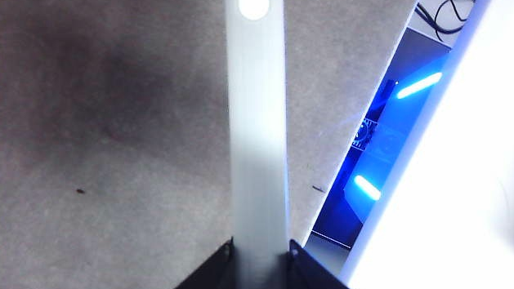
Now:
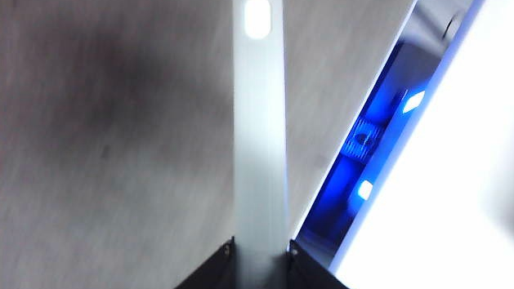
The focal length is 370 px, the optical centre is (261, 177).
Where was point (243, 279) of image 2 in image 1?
moved
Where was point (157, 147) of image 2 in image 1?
[138, 181]
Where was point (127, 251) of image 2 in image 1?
out of view
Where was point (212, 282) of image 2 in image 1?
on the gripper
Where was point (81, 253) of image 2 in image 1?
out of view
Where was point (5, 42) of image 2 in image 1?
out of view
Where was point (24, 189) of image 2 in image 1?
out of view
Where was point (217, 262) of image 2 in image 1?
on the gripper
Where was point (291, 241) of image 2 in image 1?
on the gripper
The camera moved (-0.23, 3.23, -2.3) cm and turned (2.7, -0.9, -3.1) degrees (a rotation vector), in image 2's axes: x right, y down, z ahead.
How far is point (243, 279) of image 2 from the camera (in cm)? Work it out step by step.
In image 1: it moved, so can't triangulate
Depth ~ 11.7 cm
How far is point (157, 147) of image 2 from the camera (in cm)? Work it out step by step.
In image 1: (138, 181)
Lens distortion: small
Without the rotation = (138, 181) rotated by (-2.7, 0.9, 3.1) degrees = (144, 192)
Parallax in y = 192 - 147 = 45 px
Pixels from centre = 192 - 177 = 15 px
Depth = (focal length * move down - pixels from centre * move ahead) / parallax = (370 * 3.23 - 15 * (-2.3)) / 45 = (1195.1 - (-34.5)) / 45 = 1229.6 / 45 = 27.3 cm
